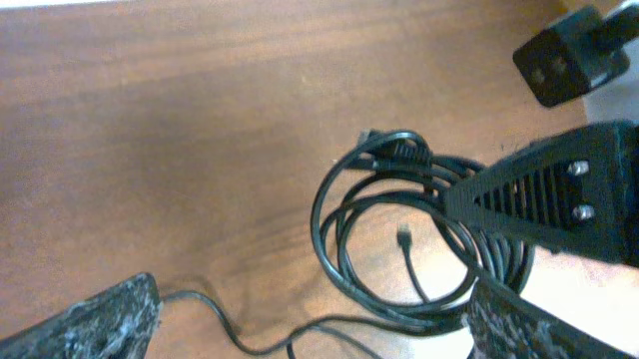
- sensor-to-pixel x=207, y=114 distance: 42 centimeters
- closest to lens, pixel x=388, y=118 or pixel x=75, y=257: pixel x=75, y=257
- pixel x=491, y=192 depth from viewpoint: 17 centimeters
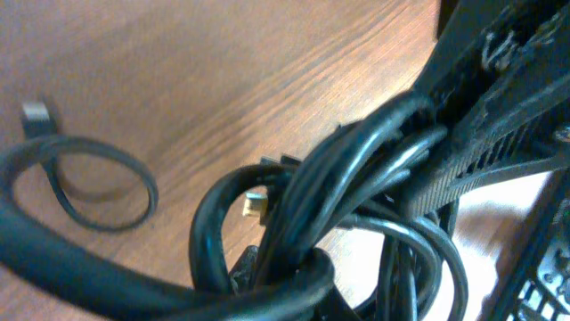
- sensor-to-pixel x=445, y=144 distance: 9 centimeters
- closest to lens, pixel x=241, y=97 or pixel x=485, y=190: pixel x=241, y=97
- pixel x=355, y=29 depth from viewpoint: 36 centimeters
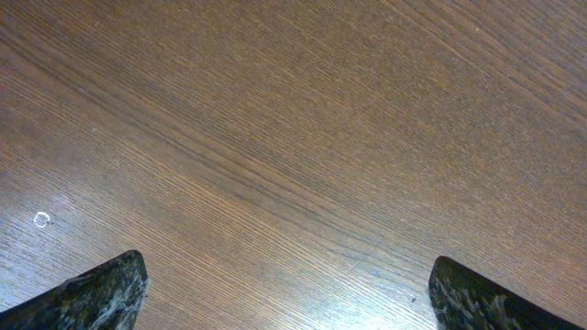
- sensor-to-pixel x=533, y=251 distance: 23 centimeters
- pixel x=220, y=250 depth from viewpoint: 23 centimeters
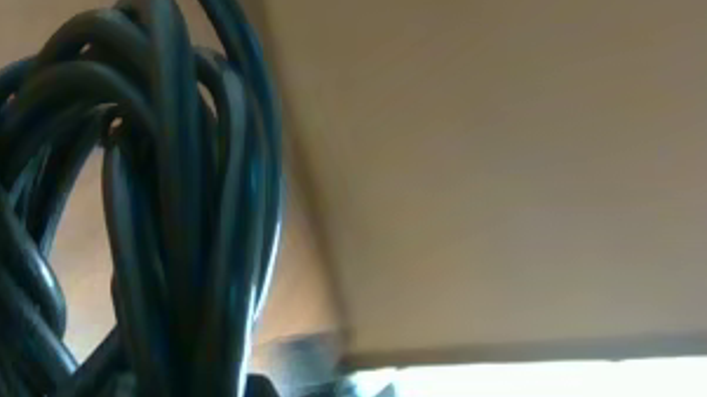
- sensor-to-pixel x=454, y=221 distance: 97 centimeters
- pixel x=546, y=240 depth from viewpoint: 95 centimeters
